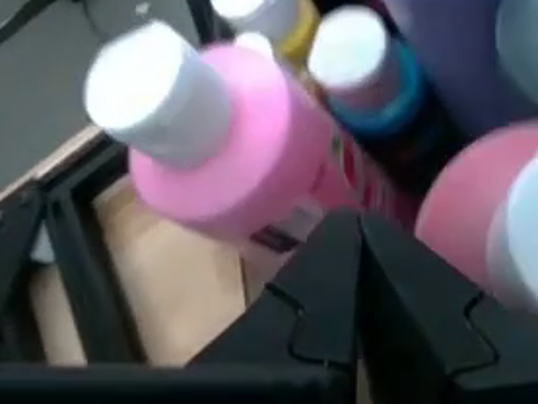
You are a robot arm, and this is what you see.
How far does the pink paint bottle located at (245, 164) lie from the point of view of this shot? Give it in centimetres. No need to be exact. 15
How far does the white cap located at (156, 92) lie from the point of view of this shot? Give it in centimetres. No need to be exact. 14
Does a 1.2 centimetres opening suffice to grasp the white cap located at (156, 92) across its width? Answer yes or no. no
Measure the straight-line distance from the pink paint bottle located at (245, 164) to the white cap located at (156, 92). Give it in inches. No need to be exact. 1
